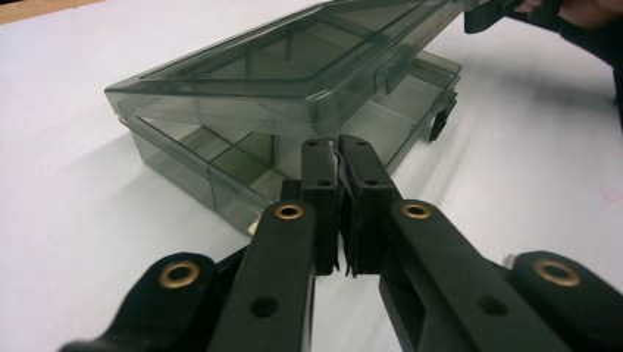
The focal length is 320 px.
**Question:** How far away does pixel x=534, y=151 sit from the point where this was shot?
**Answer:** 25 centimeters.

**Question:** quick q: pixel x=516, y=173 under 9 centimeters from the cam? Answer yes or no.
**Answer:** No.

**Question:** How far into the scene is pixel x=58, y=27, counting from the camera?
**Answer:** 29 centimeters.

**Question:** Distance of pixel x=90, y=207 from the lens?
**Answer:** 16 centimeters.

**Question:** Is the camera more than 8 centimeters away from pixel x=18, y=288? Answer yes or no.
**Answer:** Yes.

